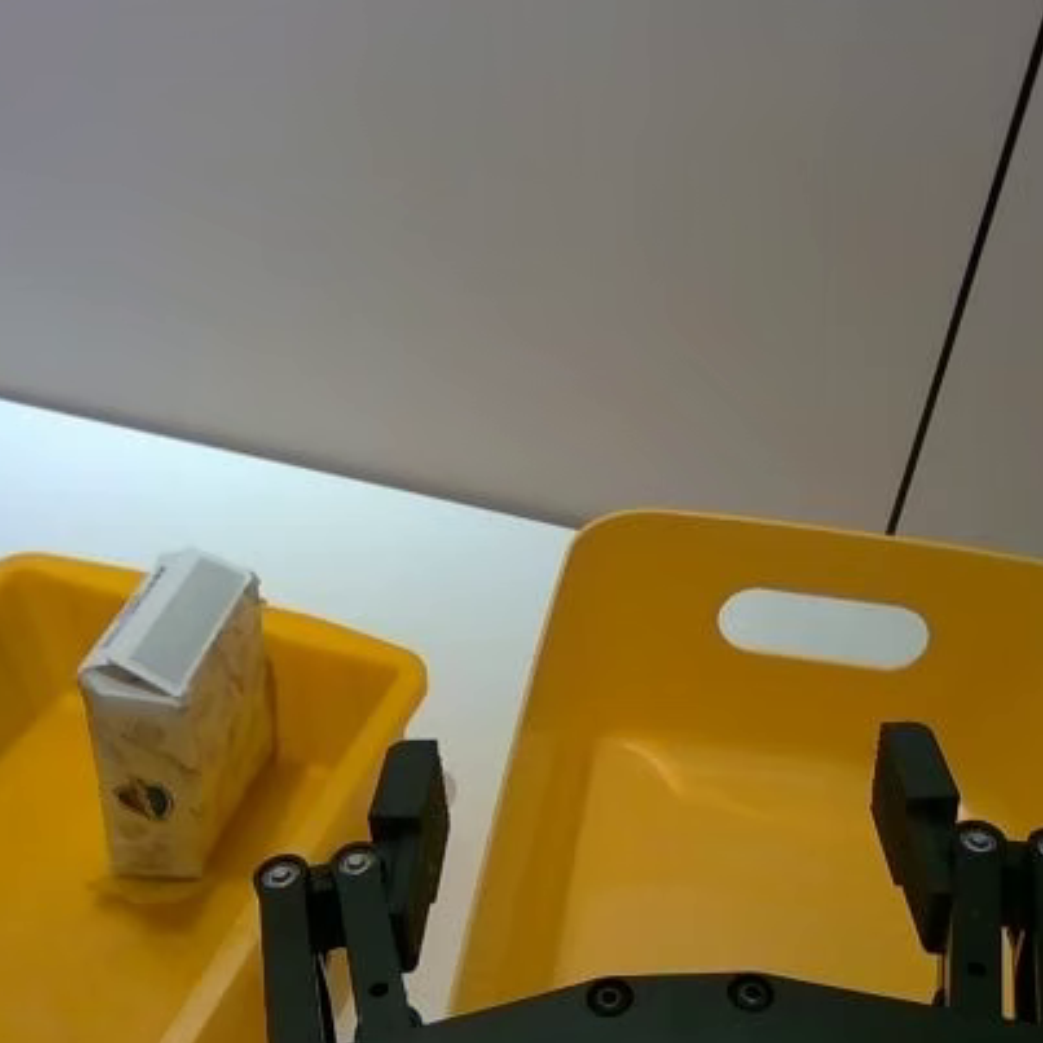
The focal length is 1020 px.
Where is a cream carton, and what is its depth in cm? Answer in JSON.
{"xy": [177, 679], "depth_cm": 30.5}
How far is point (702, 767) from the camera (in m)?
0.433
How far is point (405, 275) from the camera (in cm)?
49.0
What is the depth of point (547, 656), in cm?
31.8
